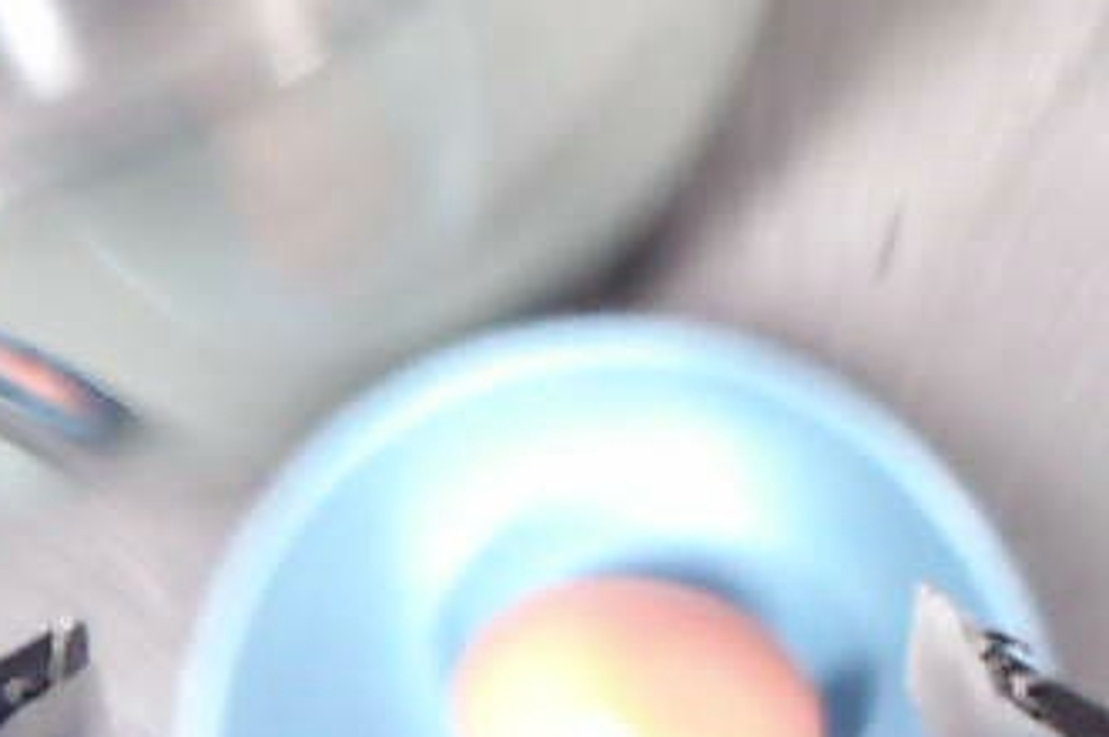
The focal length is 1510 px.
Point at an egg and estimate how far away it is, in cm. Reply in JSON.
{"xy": [631, 711], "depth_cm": 22.3}
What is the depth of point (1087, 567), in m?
0.26
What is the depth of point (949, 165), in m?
0.28
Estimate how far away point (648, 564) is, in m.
0.25
